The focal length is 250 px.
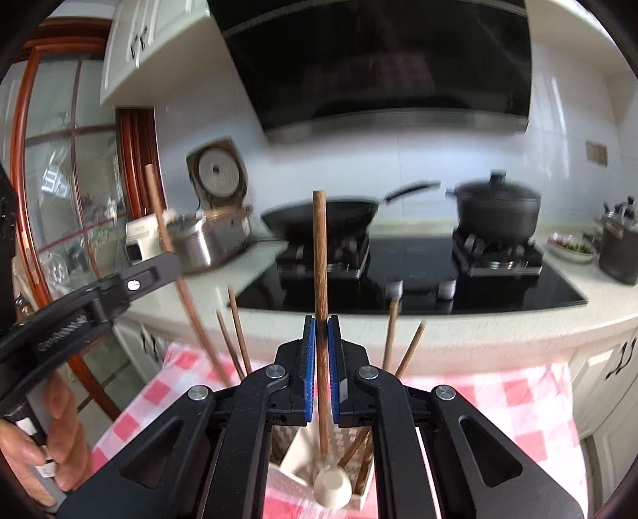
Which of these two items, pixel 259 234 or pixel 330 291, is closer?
pixel 330 291

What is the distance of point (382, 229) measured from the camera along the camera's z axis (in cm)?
84.7

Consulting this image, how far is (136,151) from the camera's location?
37.52 inches

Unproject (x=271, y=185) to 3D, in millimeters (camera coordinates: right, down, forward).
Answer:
(-194, -312, 931)

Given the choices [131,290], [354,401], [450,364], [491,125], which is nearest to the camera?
[354,401]

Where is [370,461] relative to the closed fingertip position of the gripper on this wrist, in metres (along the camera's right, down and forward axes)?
(0.046, 0.149, 0.044)

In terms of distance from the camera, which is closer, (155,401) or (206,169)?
(155,401)

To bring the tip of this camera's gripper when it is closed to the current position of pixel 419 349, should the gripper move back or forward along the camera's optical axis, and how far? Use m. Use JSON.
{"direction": "forward", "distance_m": 0.199}

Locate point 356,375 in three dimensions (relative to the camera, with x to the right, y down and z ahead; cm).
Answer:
(1.2, 3.8, 7.8)

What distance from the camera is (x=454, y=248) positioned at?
624 millimetres

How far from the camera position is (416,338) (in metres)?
0.180

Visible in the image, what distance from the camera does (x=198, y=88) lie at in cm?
82.1

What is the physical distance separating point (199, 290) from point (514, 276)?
801 mm

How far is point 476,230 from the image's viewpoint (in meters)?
0.475

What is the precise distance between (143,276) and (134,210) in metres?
1.291

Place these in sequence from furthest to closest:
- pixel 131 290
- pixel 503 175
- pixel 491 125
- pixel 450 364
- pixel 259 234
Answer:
pixel 259 234 > pixel 491 125 > pixel 503 175 > pixel 450 364 > pixel 131 290

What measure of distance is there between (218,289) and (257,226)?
465 mm

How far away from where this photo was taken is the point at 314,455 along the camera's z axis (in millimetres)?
198

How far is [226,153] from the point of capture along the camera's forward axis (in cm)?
79.3

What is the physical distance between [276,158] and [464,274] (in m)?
0.760

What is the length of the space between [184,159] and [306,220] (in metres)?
0.913

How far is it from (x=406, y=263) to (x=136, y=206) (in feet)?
4.262

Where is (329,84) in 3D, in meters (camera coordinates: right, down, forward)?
(0.026, -0.518, 0.574)

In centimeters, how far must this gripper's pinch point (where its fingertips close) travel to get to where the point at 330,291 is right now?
38.8

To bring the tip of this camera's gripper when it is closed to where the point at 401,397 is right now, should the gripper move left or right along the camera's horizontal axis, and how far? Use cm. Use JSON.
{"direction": "right", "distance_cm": 2.4}

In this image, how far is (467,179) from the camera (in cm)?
71.6

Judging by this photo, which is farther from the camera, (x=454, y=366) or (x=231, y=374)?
(x=231, y=374)
